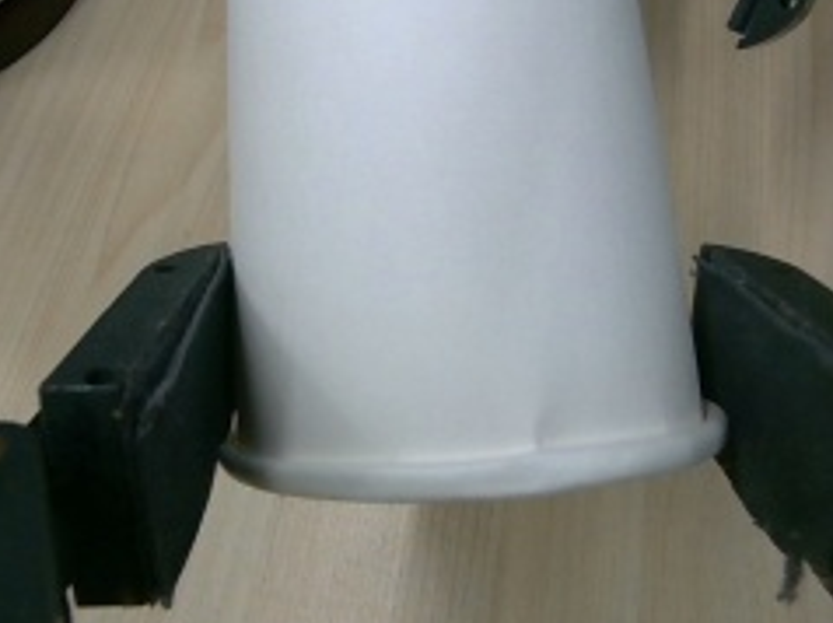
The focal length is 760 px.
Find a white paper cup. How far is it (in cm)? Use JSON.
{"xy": [470, 365], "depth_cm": 7.4}
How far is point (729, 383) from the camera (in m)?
0.09
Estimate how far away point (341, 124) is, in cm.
7.8
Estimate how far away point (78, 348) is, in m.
0.07
